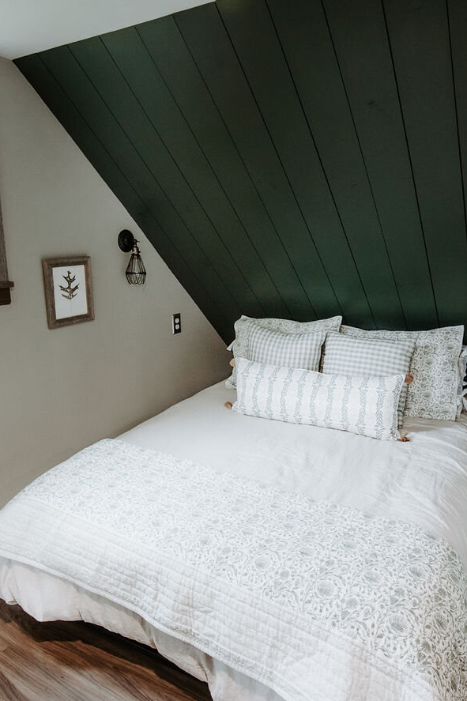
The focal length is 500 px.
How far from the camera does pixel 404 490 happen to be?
1713 millimetres

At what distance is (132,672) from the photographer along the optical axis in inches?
66.4

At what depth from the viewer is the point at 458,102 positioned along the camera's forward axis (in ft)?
5.27

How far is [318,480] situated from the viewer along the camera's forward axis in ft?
5.98

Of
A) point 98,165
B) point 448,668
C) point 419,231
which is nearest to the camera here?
point 448,668

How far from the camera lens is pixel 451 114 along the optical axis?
165 cm

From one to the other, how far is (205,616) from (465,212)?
1.69m

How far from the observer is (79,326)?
2.53 m

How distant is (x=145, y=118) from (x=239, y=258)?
2.81 ft

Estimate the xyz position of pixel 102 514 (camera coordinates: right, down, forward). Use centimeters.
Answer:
(-41, 52, 165)

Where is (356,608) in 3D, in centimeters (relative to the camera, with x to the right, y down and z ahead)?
(30, 62, 122)

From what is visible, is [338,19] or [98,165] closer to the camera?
[338,19]

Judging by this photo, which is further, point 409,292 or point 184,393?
point 184,393

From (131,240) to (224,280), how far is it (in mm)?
585

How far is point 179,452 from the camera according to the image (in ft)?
6.77

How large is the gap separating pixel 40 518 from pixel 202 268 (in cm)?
166

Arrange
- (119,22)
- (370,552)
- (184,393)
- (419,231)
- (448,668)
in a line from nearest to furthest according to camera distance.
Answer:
(448,668)
(370,552)
(119,22)
(419,231)
(184,393)

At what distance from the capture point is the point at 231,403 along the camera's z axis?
2672 millimetres

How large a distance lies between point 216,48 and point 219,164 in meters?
0.52

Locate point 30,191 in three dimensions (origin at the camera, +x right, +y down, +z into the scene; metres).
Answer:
(-0.89, -0.70, 2.23)

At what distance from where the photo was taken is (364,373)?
92.8 inches

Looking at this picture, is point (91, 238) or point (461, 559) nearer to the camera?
point (461, 559)

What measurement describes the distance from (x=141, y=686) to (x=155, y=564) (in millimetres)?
466
